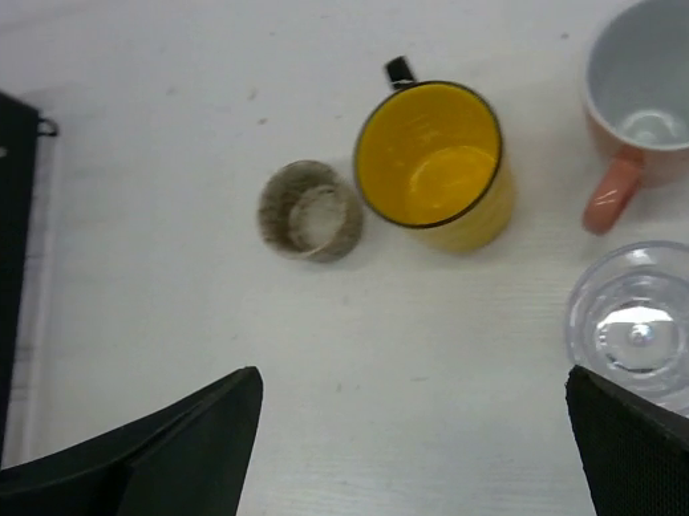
Which way would a fan aimed from the pale pink glossy mug at the speckled cup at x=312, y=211 push the air, left or right as seen by the camera?
Left.
Does the pale pink glossy mug lie within pixel columns width / 2 to width?
Yes.
To make more packing room between the gripper and the speckled cup, which direction should the speckled cup be pushed, as seen from the camera, left or right?
Left.
If you crop this photo from the top edge downward, is the pale pink glossy mug the last of the two to be cut away, compared with the speckled cup?
No.
If you index the photo as a matrix with rows counted from the top, does the speckled cup sit in a later row than the pale pink glossy mug?
Yes.
